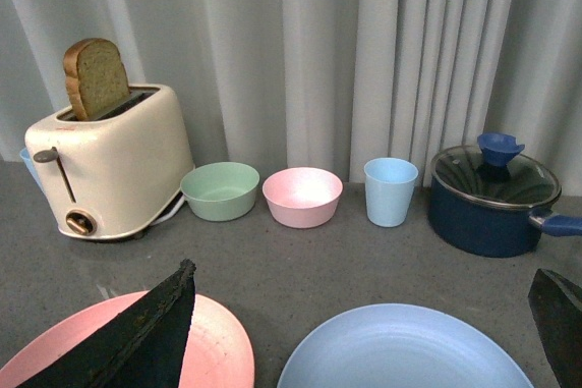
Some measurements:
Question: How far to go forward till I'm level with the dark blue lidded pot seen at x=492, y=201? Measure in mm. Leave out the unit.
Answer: 341

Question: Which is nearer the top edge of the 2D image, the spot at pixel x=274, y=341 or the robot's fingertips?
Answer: the robot's fingertips

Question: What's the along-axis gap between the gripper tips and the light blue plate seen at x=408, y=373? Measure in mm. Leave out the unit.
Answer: 167

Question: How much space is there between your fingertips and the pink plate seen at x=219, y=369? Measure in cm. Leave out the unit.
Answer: 32.5

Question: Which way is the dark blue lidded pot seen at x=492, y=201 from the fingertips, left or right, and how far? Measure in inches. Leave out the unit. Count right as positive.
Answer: +7.6

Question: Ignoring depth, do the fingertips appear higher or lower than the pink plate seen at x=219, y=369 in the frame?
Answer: higher

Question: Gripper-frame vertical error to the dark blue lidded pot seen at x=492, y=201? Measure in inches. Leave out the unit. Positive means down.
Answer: +7.4

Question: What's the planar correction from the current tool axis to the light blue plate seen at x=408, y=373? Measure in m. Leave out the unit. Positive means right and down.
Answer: [+0.069, +0.271]

